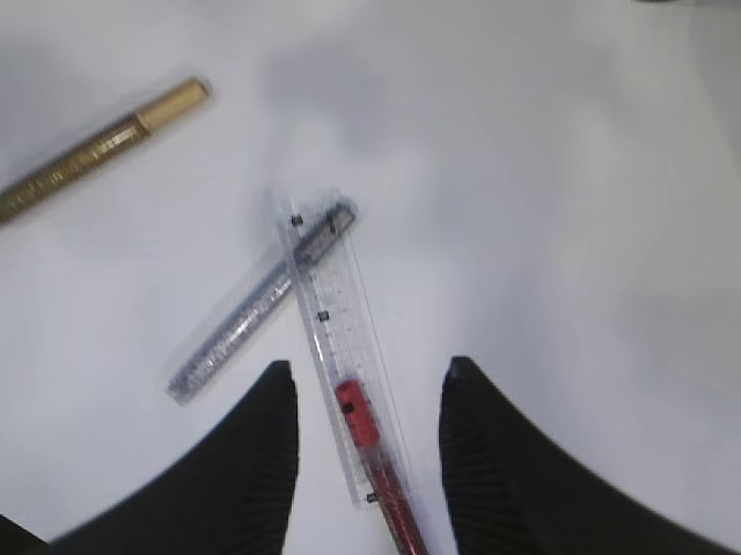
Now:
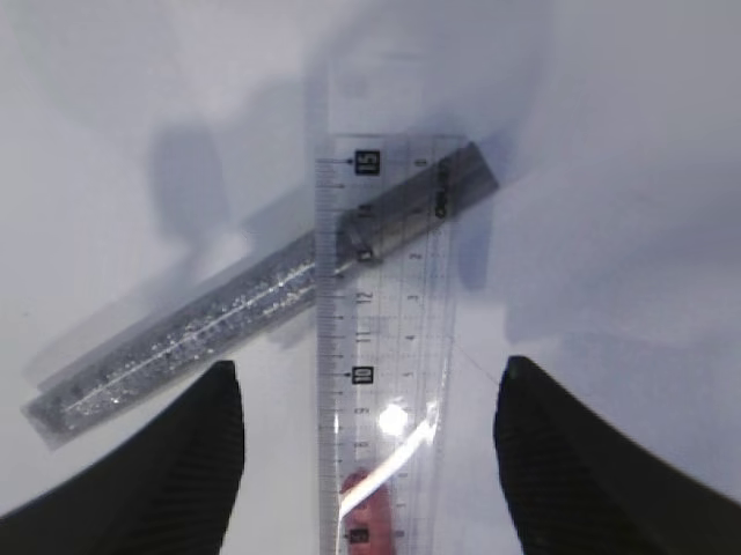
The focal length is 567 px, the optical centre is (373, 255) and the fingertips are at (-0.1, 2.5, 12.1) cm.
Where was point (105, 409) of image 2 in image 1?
[209, 371]
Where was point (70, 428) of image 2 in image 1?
[192, 388]
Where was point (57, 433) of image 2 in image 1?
[185, 394]
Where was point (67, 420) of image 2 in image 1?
[190, 384]
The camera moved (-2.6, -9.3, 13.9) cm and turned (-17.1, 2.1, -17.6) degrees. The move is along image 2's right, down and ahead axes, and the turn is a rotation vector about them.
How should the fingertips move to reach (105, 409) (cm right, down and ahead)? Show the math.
Same point in image 1: (209, 371)
Lens distortion: small
Without the rotation = (209, 371) rotated by (17.1, -2.1, 17.6) degrees = (185, 144)
Disparity in y = 144 - 409 = -265 px
Pixels from centre = 144 - 255 = -111 px
Depth = (focal length * move down - pixels from centre * move ahead) / disparity = (567 * (-9.3) - (-111) * 13.9) / (-265) = (-5273.1 - (-1542.9)) / (-265) = -3730.2 / (-265) = 14.1 cm
Right of the camera = (x - centre x) * depth / focal length = (105 - 373) * 14.1 / 567 = -6.7 cm
Down from the camera = (y - centre y) * depth / focal length = (409 - 255) * 14.1 / 567 = 3.8 cm
Offset = (right, down, depth) - fingertips = (-6.7, 3.8, 14.1) - (-0.1, 2.5, 12.1) = (-6.6, 1.3, 2.0) cm
Is that point where the fingertips would close? no
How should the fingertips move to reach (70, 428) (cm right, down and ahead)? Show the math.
Same point in image 1: (192, 388)
Lens distortion: small
Without the rotation = (192, 388) rotated by (17.1, -2.1, 17.6) degrees = (165, 155)
Disparity in y = 155 - 428 = -273 px
Pixels from centre = 155 - 255 = -100 px
Depth = (focal length * move down - pixels from centre * move ahead) / disparity = (567 * (-9.3) - (-100) * 13.9) / (-273) = (-5273.1 - (-1390)) / (-273) = -3883.1 / (-273) = 14.2 cm
Right of the camera = (x - centre x) * depth / focal length = (70 - 373) * 14.2 / 567 = -7.6 cm
Down from the camera = (y - centre y) * depth / focal length = (428 - 255) * 14.2 / 567 = 4.3 cm
Offset = (right, down, depth) - fingertips = (-7.6, 4.3, 14.2) - (-0.1, 2.5, 12.1) = (-7.5, 1.8, 2.1) cm
Is that point where the fingertips would close? no
